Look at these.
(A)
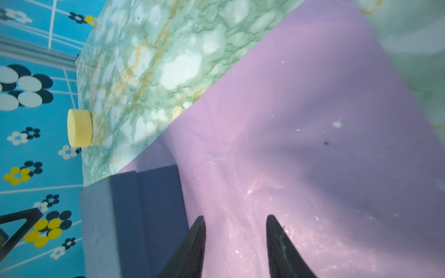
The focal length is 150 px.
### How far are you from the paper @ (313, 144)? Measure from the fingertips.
0.075 m

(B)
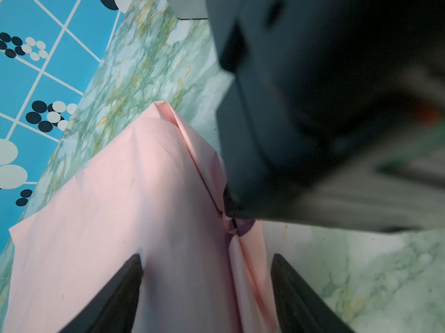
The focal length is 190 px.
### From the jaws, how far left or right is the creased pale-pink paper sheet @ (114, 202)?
0.066 m to the left

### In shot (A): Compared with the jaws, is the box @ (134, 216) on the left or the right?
left

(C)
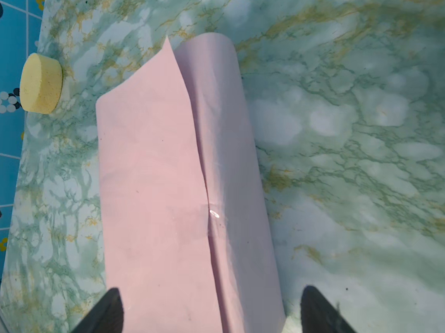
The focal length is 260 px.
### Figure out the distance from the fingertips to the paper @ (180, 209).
0.086 m

